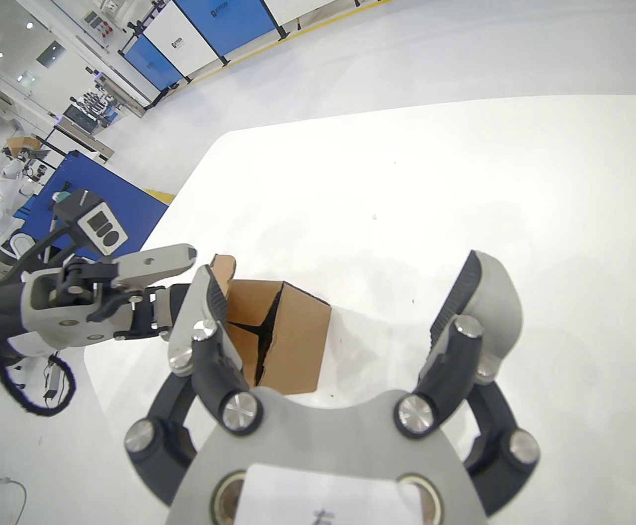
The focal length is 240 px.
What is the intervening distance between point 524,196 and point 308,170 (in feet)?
0.889

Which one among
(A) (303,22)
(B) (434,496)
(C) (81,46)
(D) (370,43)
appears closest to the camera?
(B) (434,496)

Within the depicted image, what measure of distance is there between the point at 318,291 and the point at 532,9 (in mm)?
2109

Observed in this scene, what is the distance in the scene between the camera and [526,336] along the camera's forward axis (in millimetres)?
166

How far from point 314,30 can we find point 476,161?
3242 mm

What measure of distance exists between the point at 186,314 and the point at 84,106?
621.0cm

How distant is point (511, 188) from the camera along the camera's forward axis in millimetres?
219

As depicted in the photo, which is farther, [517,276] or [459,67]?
[459,67]

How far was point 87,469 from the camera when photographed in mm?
1140

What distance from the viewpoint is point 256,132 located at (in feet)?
1.692

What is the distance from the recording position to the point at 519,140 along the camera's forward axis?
0.234 m

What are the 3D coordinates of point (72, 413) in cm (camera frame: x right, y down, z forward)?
(-168.9, 108.2, 141.7)

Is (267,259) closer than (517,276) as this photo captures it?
No

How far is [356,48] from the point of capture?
1.881 meters

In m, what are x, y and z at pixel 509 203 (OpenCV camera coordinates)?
(0.170, -0.044, 0.214)

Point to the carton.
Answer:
(292, 338)

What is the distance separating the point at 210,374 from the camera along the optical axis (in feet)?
0.216

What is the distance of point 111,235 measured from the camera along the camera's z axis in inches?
9.21
